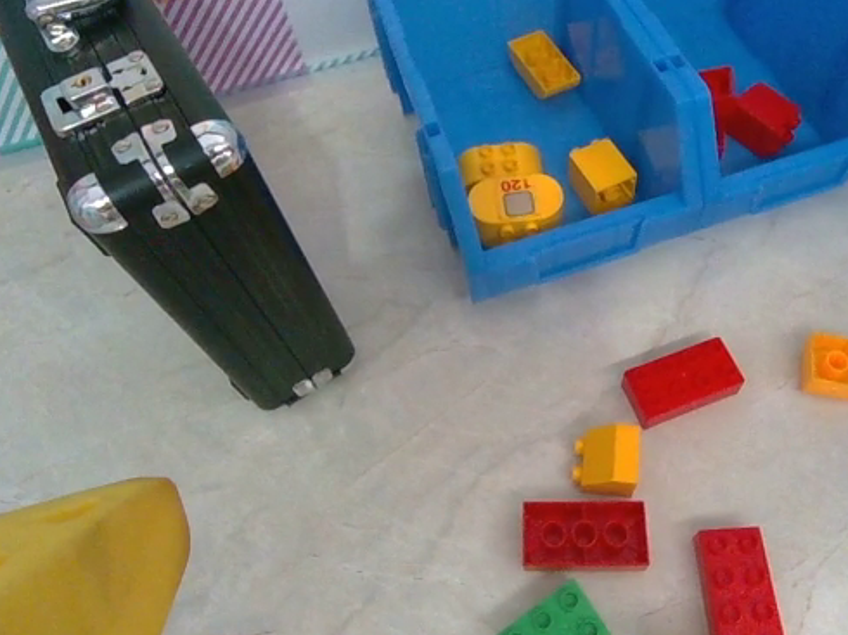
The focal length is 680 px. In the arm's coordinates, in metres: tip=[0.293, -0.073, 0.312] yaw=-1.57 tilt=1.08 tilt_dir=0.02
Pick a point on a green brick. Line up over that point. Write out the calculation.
Green brick: at (559, 632)
Spot straight below the gripper: below the picture
Offset right in the picture ≈ 0.010 m
Offset up in the picture ≈ 0.018 m
Picture right, in the arm's axes = (cos(yaw), sin(yaw)) = (cos(-1.57), sin(-1.57)) = (0.001, -1.000)
Picture up, in the arm's axes = (-sin(yaw), cos(yaw)) = (1.000, 0.001)
Move = offset right · picture right + offset up · picture up = 0.010 · (0.001, -1.000) + 0.018 · (1.000, 0.001) = (0.018, -0.010) m
Target = tip + move = (0.293, -0.073) + (0.018, -0.010) = (0.311, -0.083) m
Distance to move = √(0.018² + (-0.010)²) = 0.021 m
Already lined up (within 0.02 m)? 0.021 ≥ 0.02, so no
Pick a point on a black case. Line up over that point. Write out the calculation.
Black case: at (160, 182)
Spot straight below the gripper: below the picture
Offset right in the picture ≈ -0.131 m
Offset up in the picture ≈ 0.137 m
Picture right, in the arm's axes = (cos(yaw), sin(yaw)) = (cos(-1.57), sin(-1.57)) = (0.001, -1.000)
Picture up, in the arm's axes = (-sin(yaw), cos(yaw)) = (1.000, 0.001)
Move = offset right · picture right + offset up · picture up = -0.131 · (0.001, -1.000) + 0.137 · (1.000, 0.001) = (0.137, 0.131) m
Target = tip + move = (0.293, -0.073) + (0.137, 0.131) = (0.430, 0.058) m
Distance to move = √(0.137² + 0.131²) = 0.190 m
Already lined up (within 0.02 m)? 0.190 ≥ 0.02, so no
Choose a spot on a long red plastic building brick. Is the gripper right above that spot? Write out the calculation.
Long red plastic building brick: at (741, 606)
Spot straight below the gripper: below the picture
Offset right in the picture ≈ 0.099 m
Offset up in the picture ≈ 0.028 m
Picture right, in the arm's axes = (cos(yaw), sin(yaw)) = (cos(-1.57), sin(-1.57)) = (0.001, -1.000)
Picture up, in the arm's axes = (-sin(yaw), cos(yaw)) = (1.000, 0.001)
Move = offset right · picture right + offset up · picture up = 0.099 · (0.001, -1.000) + 0.028 · (1.000, 0.001) = (0.028, -0.099) m
Target = tip + move = (0.293, -0.073) + (0.028, -0.099) = (0.321, -0.172) m
Distance to move = √(0.028² + (-0.099)²) = 0.103 m
Lined up (within 0.02 m)? 0.103 ≥ 0.02, so no
